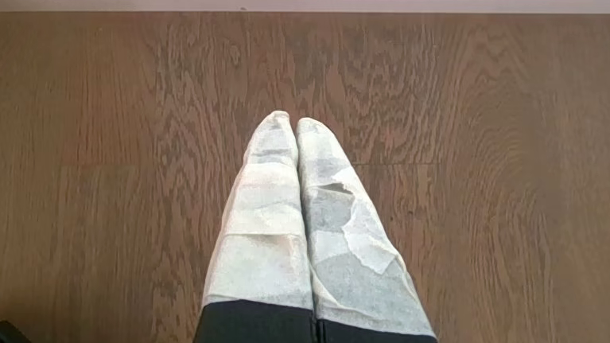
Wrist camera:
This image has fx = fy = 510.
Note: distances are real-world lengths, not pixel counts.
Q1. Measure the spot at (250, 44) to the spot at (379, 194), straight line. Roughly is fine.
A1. 11 inches.

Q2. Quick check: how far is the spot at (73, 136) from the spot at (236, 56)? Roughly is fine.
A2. 10 inches.

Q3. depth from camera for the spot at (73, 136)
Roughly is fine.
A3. 27 inches.

